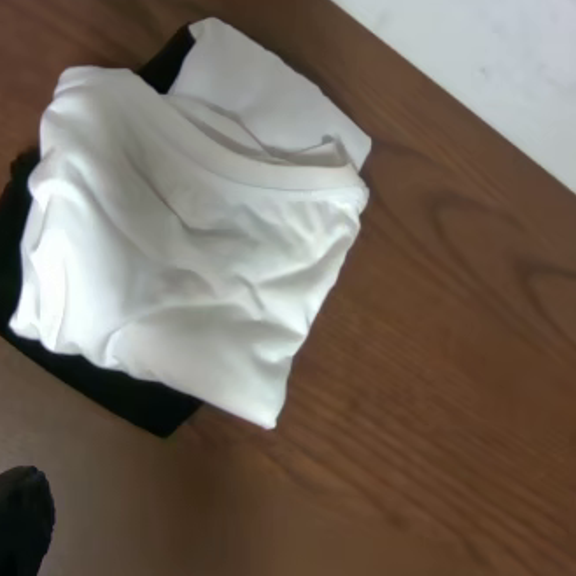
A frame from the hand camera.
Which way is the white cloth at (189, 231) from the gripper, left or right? Left.
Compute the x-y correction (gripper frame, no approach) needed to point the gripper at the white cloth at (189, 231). 2.9 in left and 1.5 in down.
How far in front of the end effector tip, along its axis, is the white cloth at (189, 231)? 9.3 in.
